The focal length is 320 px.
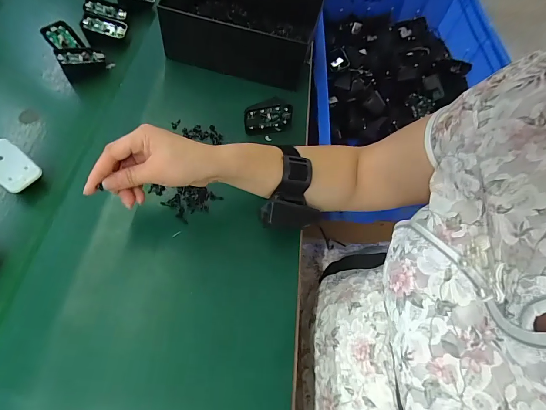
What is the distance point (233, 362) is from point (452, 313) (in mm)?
244

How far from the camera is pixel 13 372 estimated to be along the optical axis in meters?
0.290

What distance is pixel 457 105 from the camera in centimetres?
28.3

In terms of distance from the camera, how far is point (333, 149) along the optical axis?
39.5 centimetres

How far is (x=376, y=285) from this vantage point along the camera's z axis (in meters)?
0.384

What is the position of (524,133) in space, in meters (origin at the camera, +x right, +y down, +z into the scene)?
(0.156, -0.045, 0.209)

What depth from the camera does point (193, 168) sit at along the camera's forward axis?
12.36 inches

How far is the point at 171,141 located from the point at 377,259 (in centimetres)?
28.0

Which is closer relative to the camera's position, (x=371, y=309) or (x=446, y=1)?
(x=371, y=309)

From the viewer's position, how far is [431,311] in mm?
252

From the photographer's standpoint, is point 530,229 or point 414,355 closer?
point 530,229

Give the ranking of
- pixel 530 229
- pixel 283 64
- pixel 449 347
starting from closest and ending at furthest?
pixel 530 229, pixel 449 347, pixel 283 64

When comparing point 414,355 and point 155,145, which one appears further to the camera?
point 155,145

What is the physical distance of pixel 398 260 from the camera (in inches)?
11.04

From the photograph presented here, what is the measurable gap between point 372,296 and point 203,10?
522mm

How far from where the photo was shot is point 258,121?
1.494 feet

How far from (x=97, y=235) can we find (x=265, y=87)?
332mm

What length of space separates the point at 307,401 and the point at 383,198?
26.5 cm

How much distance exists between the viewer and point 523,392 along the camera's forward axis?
194mm

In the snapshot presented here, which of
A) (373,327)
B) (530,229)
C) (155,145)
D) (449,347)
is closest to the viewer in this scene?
(530,229)

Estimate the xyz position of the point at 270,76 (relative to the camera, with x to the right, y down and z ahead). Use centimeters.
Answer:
(-0.6, -24.3, 59.7)

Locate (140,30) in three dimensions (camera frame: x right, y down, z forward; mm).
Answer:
(-235, -309, 540)

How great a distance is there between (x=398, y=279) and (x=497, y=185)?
0.342 feet
